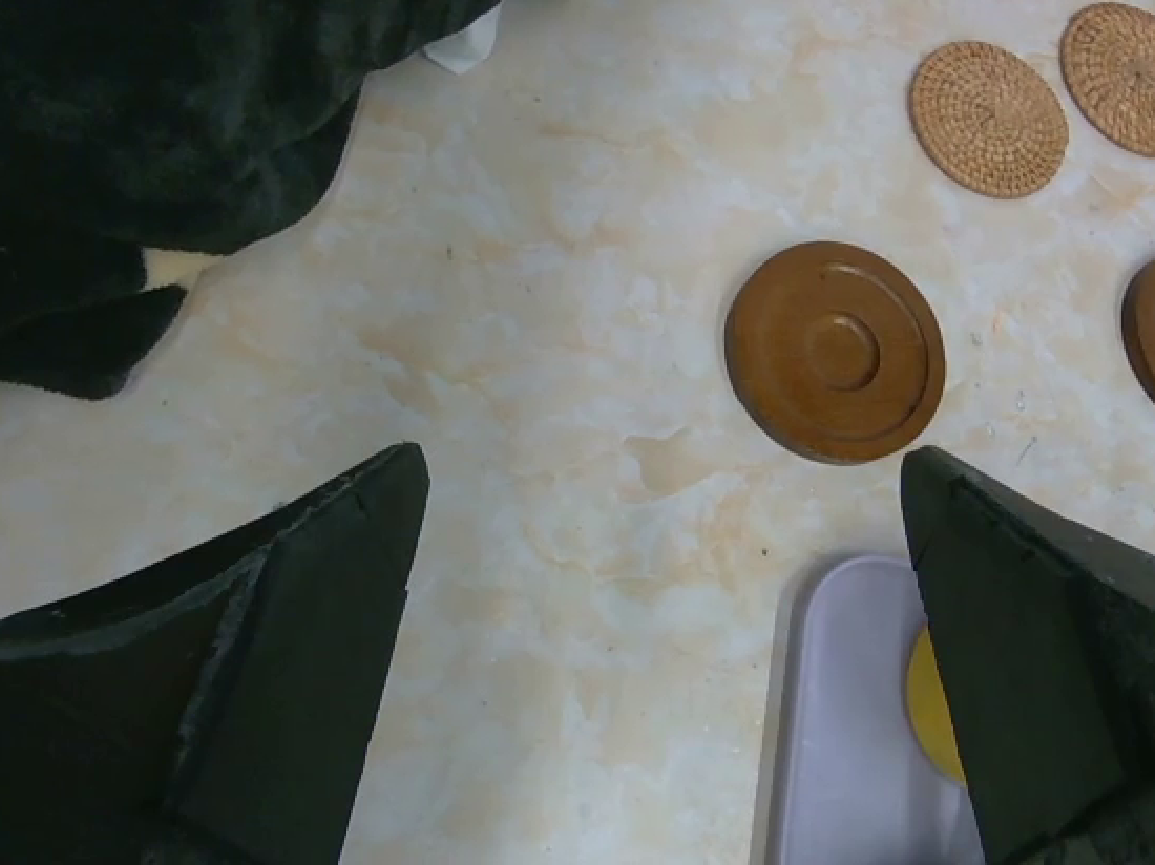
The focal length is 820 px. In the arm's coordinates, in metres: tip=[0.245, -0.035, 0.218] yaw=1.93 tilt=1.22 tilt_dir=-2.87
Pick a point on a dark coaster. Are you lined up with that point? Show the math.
Dark coaster: at (834, 351)
Spot straight below the gripper: (556, 572)
Error right in the image ≈ 0.127 m
Error up in the image ≈ 0.104 m
Image right, in the arm's axes = (cos(yaw), sin(yaw)) = (cos(1.93), sin(1.93)) = (-0.352, 0.936)
Image up, in the arm's axes = (-sin(yaw), cos(yaw)) = (-0.936, -0.352)
Move = error right × image right + error up × image up = 0.127 × (-0.352, 0.936) + 0.104 × (-0.936, -0.352) = (-0.142, 0.082) m
Target = tip + move = (0.245, -0.035) + (-0.142, 0.082) = (0.103, 0.047) m
Distance to move = √((-0.142)² + 0.082²) = 0.164 m
Lined up (within 0.02 m)? 0.164 ≥ 0.02, so no
